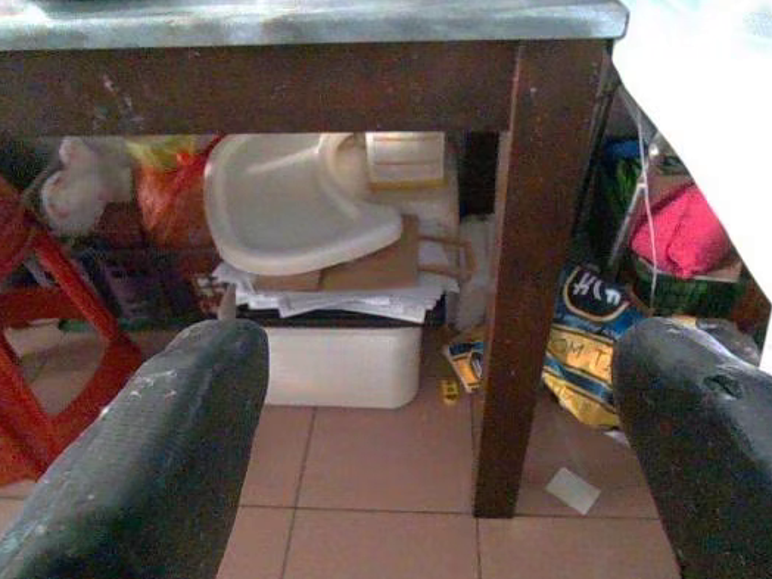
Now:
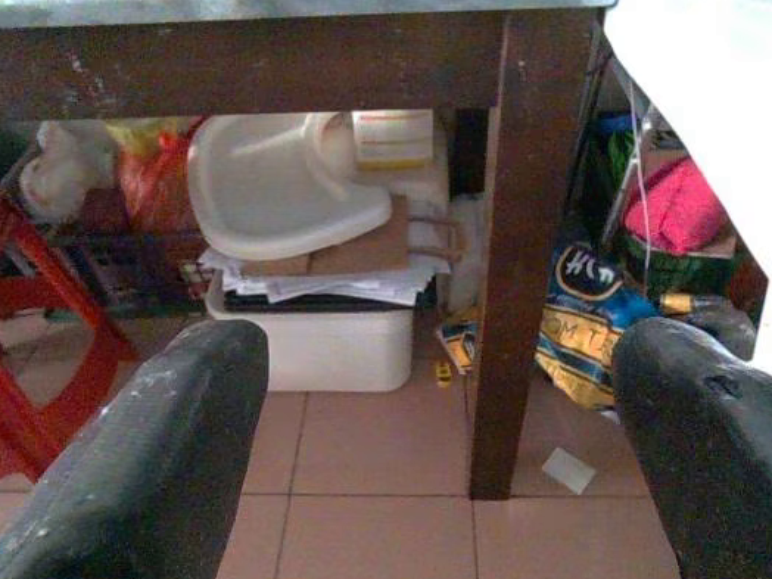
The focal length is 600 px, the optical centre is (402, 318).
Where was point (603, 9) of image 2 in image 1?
[611, 40]
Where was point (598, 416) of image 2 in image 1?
[604, 436]
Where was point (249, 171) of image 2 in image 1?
[264, 188]
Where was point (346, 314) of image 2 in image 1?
[356, 330]
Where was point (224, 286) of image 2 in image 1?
[237, 300]
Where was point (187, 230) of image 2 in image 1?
[202, 245]
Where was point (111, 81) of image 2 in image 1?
[139, 101]
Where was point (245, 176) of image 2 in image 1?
[259, 193]
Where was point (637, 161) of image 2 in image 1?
[644, 185]
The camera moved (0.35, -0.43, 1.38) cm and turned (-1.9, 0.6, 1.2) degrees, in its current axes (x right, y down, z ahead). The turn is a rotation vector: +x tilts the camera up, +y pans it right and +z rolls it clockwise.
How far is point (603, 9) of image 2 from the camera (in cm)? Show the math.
In image 1: (611, 40)
Lens distortion: small
With the camera's turn undone = (611, 40) rotated by (1.9, -0.6, -1.2) degrees = (601, 12)
Parallax in y = 12 − 9 = 3 px, too small to triangulate
Depth ≈ 40.2 cm
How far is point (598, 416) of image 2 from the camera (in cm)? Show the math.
In image 1: (604, 436)
Lens distortion: small
With the camera's turn undone = (604, 436) rotated by (1.9, -0.6, -1.2) degrees = (598, 411)
Parallax in y = 411 − 416 = -5 px, too small to triangulate
Depth ≈ 98.8 cm
